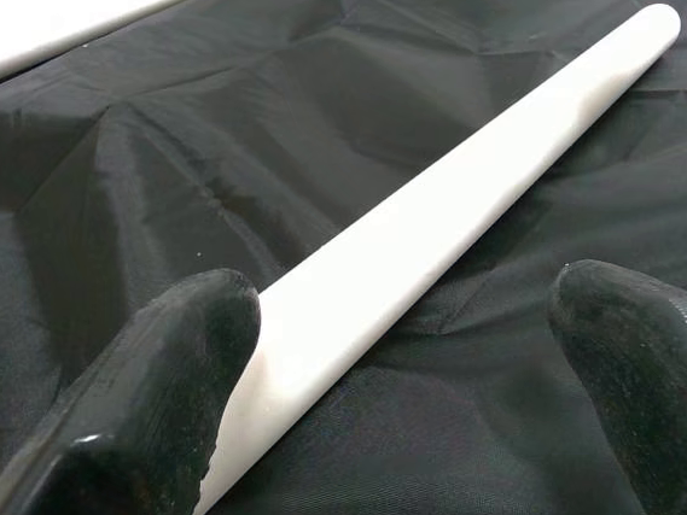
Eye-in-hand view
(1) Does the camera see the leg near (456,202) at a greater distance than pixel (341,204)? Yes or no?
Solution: no
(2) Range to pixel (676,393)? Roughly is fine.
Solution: 6 cm
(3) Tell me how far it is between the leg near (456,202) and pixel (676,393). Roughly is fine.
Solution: 11 cm
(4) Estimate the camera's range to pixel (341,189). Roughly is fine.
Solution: 20 cm
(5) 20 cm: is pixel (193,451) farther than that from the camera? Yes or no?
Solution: no
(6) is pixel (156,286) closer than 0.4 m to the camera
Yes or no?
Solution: yes
